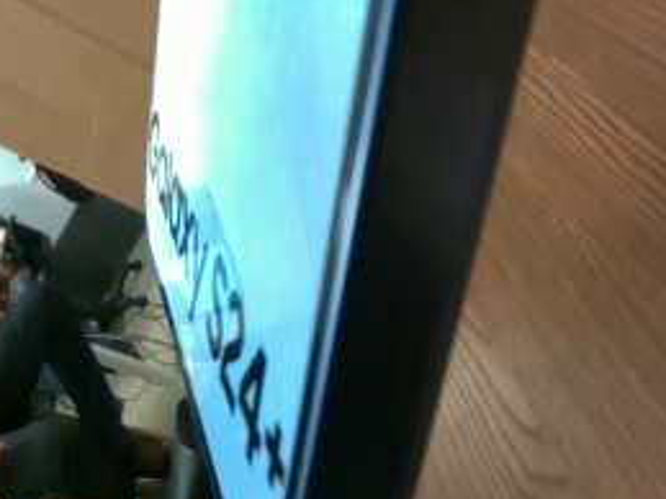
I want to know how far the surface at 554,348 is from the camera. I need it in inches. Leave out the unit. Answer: 21.0
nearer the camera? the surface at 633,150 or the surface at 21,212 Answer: surface at 633,150
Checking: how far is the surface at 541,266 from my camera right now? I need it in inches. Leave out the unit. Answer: 22.6
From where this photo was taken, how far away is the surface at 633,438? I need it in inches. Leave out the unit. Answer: 18.2
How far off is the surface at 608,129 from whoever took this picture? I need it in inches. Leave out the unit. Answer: 22.5
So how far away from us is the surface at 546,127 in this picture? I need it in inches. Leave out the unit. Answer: 24.6
